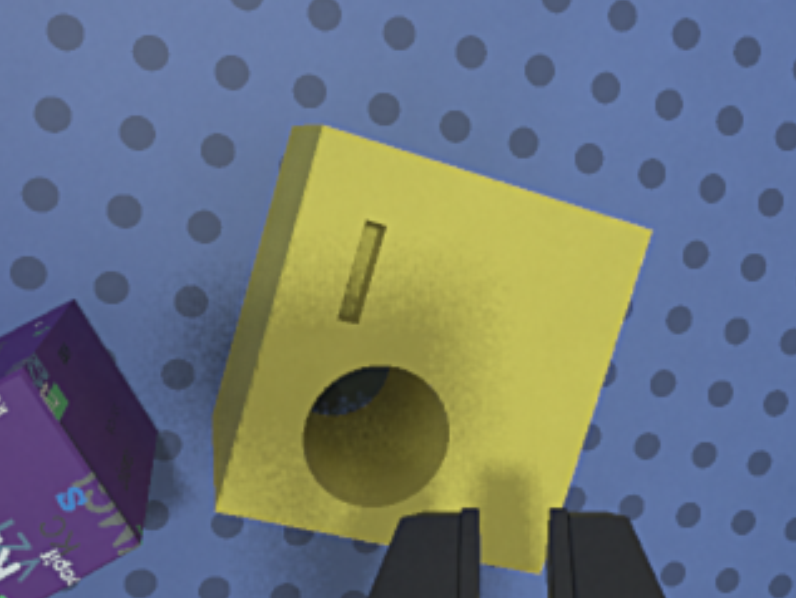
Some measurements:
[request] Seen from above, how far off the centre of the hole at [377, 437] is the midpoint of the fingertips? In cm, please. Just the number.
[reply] 1.0
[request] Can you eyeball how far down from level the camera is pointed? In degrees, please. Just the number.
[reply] 76
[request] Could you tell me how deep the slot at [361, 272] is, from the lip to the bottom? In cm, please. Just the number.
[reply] 0.8
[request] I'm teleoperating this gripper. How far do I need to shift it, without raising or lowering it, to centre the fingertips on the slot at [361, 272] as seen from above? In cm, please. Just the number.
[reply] 3.0
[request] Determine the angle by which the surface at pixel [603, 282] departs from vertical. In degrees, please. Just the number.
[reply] 90
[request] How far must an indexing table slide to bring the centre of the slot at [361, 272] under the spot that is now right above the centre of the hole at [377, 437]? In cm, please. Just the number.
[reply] 3.2
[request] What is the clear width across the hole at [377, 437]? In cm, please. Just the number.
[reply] 2.8
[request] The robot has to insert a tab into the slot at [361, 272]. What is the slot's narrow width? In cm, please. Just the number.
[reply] 0.4
